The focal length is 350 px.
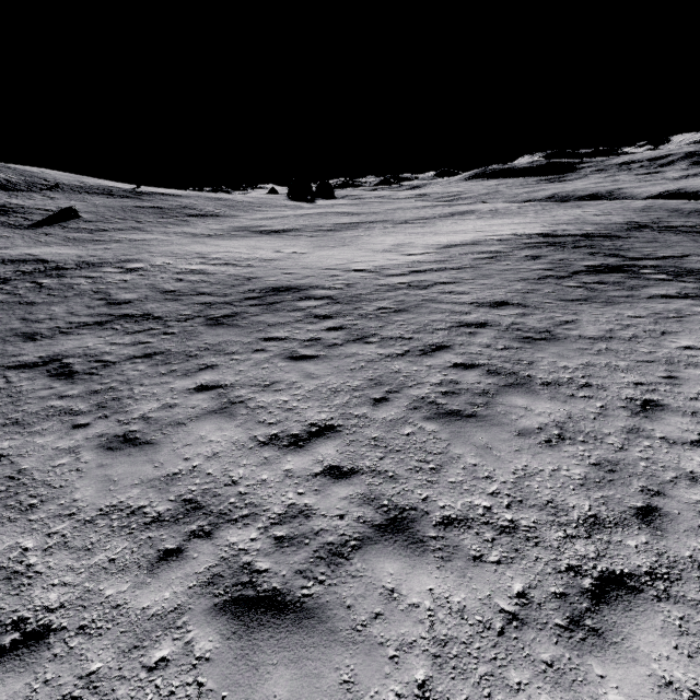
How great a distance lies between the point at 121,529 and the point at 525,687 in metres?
4.73

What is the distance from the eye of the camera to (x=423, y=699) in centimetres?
286

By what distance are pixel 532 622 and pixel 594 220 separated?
34.3 m

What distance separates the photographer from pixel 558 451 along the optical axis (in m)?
5.32

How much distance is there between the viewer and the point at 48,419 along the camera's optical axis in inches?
277

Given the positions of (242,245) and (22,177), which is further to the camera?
(22,177)

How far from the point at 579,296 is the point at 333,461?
10965 millimetres

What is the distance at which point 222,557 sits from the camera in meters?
4.11

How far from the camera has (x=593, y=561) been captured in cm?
379

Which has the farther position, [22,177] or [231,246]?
[22,177]

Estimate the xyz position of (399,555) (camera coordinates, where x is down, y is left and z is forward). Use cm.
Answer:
(234, -57, 399)

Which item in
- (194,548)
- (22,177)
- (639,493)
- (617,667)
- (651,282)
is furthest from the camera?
(22,177)

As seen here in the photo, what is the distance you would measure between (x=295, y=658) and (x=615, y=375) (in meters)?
7.52

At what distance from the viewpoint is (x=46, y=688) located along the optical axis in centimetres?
310

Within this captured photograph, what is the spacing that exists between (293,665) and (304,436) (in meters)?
3.18

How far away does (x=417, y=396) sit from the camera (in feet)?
22.6

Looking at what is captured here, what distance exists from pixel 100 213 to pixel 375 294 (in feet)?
128

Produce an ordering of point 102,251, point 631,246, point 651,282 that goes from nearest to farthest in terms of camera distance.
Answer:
1. point 651,282
2. point 631,246
3. point 102,251

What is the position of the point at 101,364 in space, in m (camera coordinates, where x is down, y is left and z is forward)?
(0.39, 6.51, 9.16)

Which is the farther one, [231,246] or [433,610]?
[231,246]

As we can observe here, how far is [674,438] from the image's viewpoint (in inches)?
213

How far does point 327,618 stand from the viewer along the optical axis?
345 centimetres

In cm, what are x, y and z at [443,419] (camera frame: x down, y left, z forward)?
(123, -166, 620)
